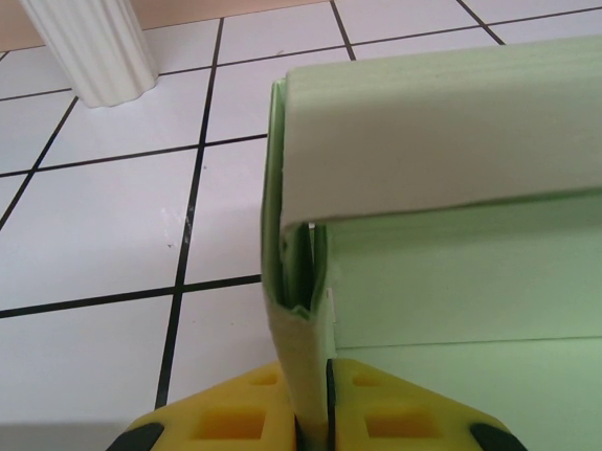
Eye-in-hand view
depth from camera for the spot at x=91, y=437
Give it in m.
0.131 m

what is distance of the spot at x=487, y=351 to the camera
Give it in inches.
5.2 in

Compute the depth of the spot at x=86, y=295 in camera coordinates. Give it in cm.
17.2 cm

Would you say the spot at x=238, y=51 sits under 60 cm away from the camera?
yep

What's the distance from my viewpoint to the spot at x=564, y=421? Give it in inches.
4.6 in

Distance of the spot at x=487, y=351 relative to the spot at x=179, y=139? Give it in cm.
19.6 cm

